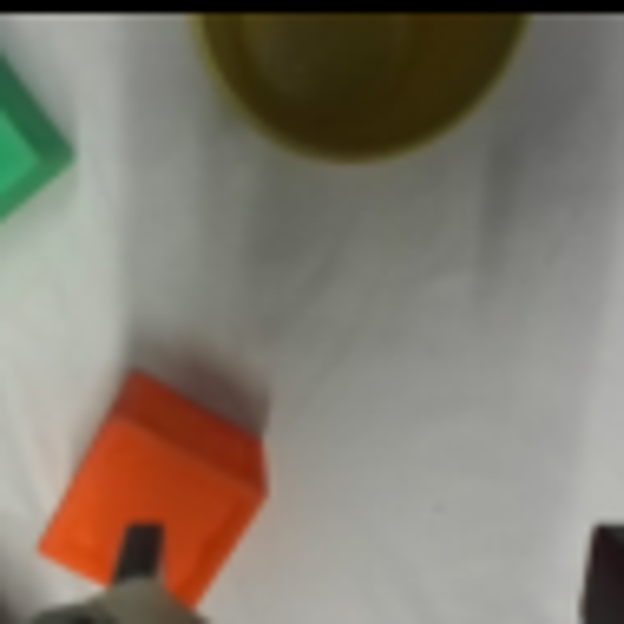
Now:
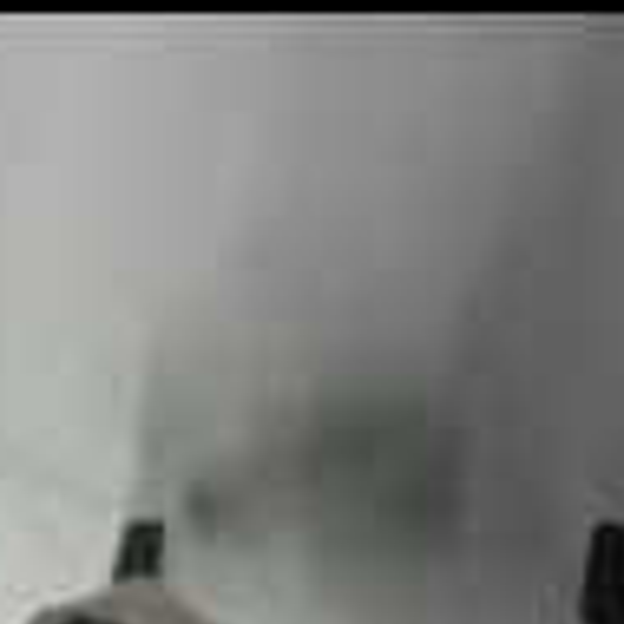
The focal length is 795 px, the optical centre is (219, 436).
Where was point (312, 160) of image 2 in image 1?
out of view
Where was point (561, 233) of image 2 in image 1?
out of view
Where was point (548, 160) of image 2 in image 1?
out of view
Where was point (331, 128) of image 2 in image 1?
out of view
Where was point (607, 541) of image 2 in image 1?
on the gripper
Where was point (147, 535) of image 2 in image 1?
on the gripper
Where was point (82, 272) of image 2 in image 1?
out of view
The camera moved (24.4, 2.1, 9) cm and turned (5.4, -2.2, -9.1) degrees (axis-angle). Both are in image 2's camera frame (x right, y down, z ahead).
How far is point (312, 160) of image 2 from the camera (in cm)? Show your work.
Same point in image 1: out of view, so can't triangulate
Estimated depth ≈ 16.1 cm
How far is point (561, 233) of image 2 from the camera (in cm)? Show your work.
Same point in image 1: out of view, so can't triangulate
Estimated depth ≈ 16.0 cm
